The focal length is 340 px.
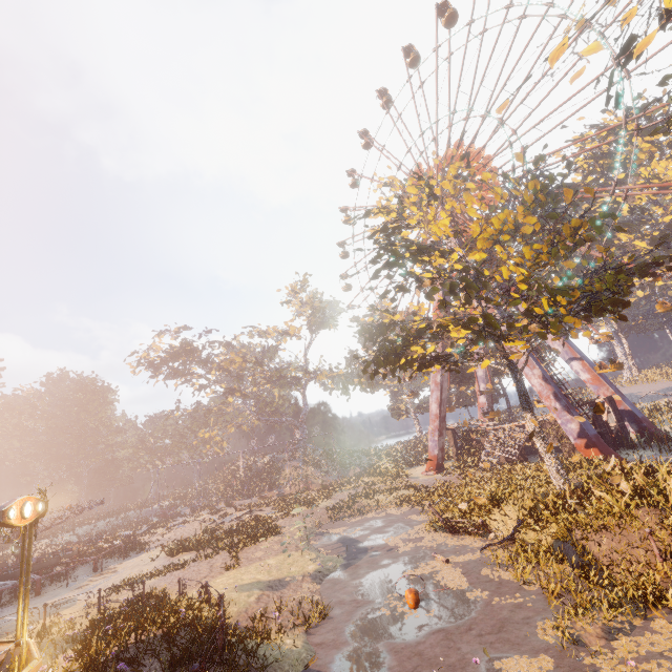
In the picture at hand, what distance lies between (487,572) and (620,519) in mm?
4678

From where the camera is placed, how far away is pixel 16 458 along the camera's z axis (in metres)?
75.9

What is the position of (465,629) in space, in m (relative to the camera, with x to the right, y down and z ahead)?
(3.49, 7.90, 9.05)

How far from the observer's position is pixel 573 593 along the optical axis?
9453 mm

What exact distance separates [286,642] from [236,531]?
15.1 m

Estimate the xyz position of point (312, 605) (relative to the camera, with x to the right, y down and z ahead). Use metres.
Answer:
(-0.81, 9.23, 11.52)

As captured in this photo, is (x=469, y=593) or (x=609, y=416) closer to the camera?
(x=469, y=593)

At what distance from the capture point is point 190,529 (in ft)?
97.5

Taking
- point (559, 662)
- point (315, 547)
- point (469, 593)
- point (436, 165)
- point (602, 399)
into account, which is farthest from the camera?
point (436, 165)

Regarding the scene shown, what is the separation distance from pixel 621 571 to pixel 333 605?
9.06 m

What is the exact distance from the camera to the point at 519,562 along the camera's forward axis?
451 inches

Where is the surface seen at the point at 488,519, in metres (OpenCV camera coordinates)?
(7.13, 8.55, 15.69)

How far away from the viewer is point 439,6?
3681 centimetres

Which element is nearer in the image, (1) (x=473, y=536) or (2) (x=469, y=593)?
(2) (x=469, y=593)

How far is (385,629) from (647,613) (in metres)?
6.60

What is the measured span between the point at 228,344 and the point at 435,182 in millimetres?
52217

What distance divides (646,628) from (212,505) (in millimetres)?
46680

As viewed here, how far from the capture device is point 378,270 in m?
14.3

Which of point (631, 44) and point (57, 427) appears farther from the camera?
point (57, 427)

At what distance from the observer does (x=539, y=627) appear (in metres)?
8.52

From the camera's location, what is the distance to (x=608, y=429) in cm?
2555

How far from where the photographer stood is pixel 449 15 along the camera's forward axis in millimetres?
35750

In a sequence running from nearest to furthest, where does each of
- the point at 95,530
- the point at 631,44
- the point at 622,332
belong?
the point at 631,44, the point at 95,530, the point at 622,332
